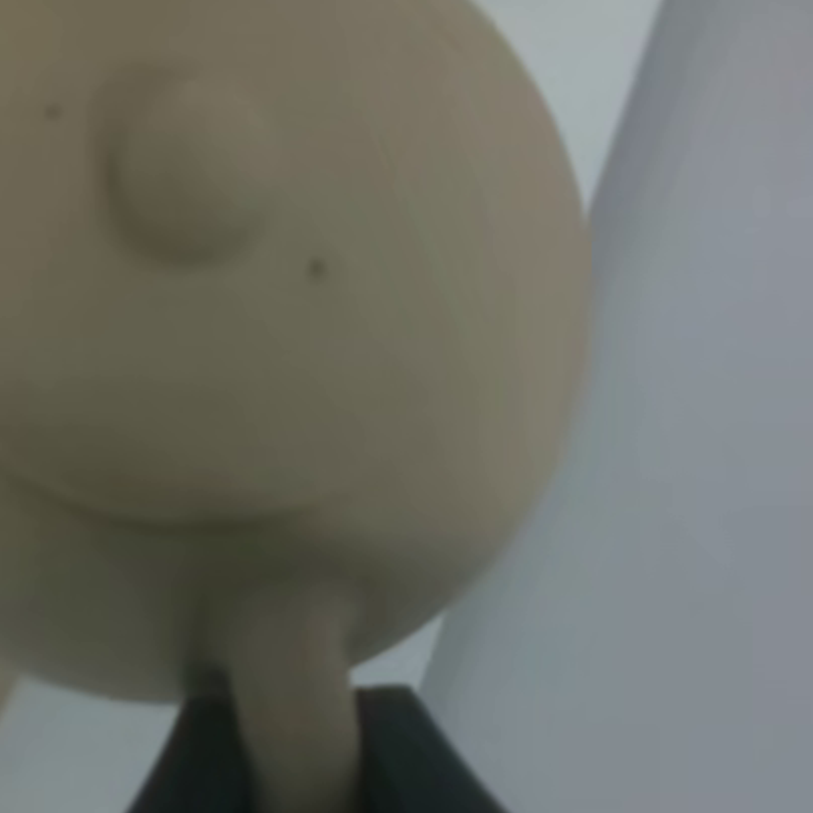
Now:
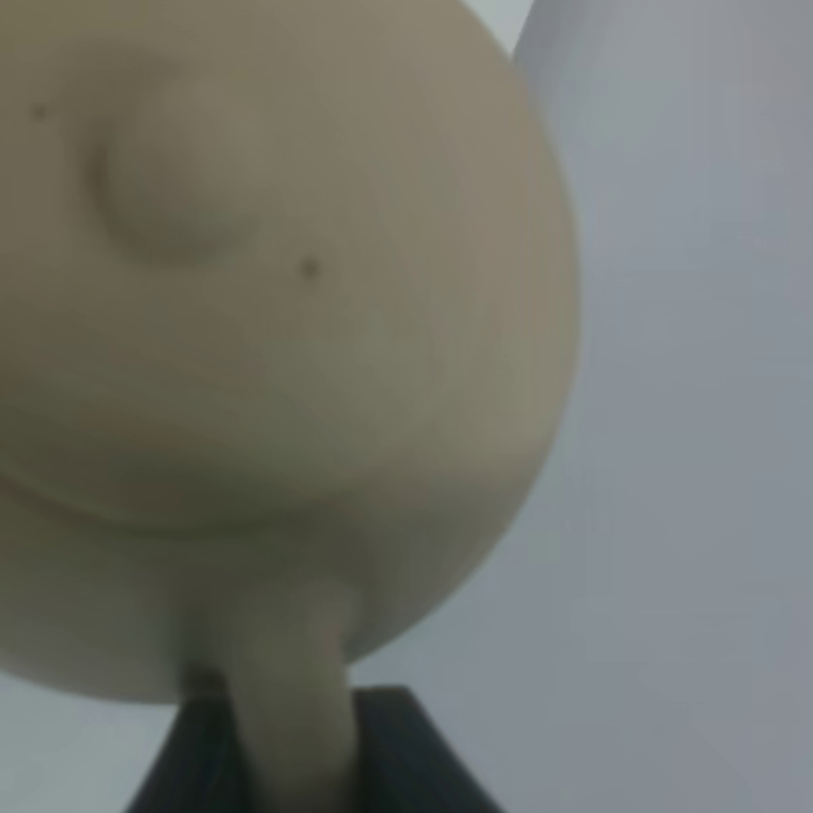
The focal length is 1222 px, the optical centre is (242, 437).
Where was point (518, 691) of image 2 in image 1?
[651, 780]
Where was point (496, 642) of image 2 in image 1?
[625, 727]
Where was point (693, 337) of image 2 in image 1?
out of view
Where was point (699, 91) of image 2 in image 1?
[812, 138]
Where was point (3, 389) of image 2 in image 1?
out of view
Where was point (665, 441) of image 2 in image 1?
[798, 506]
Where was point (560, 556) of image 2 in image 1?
[690, 632]
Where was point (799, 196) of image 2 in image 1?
out of view
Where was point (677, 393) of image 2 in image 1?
[808, 454]
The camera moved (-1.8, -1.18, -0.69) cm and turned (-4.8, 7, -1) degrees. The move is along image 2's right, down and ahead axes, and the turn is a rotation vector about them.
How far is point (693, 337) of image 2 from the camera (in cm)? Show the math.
In image 1: out of view, so can't triangulate
Depth: about 45.7 cm
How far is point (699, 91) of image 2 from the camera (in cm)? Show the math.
In image 1: (812, 138)
Lens distortion: small
Corrected for the turn = (812, 138) rotated by (4.8, -7, 1) degrees = (656, 53)
Parallax in x = 656 - 699 = -43 px
Pixels from centre = 656 - 242 = 414 px
Depth = (focal length * move right - pixels from centre * move ahead) / parallax = (1222 * (-1.8) - 414 * (-0.69)) / (-43) = (-2199.6 - (-285.66)) / (-43) = -1913.94 / (-43) = 44.5 cm
